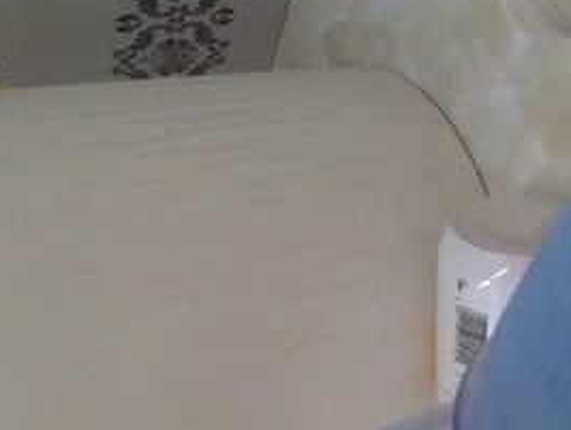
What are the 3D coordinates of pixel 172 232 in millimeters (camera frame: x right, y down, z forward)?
(-42, 7, 335)

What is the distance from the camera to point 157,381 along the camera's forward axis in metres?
0.31

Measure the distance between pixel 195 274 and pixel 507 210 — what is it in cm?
12.6

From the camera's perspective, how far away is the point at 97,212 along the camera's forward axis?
1.084 feet

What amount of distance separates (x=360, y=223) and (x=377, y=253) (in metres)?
0.01

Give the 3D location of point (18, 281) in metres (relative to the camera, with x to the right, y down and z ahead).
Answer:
(-0.089, 0.024, 0.306)

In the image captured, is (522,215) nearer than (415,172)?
Yes

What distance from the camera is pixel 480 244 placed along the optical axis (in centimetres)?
31.4

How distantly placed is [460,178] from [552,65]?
73 millimetres

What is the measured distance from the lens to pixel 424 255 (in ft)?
1.23

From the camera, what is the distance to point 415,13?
42.7 cm

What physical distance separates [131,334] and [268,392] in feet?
0.20

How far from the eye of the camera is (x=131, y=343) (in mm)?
312

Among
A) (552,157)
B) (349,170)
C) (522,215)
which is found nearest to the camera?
(522,215)

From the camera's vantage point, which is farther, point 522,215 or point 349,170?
point 349,170

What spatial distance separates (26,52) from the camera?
0.51 m

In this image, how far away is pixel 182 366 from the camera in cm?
31.9

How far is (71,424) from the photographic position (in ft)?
0.97

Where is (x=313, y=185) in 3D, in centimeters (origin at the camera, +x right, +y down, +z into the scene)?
(1.3, -1.2, 36.9)

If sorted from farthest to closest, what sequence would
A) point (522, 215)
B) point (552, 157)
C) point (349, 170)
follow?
point (349, 170) → point (552, 157) → point (522, 215)

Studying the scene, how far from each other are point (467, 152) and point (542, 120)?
0.06 meters

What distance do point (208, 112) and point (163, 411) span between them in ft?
0.44
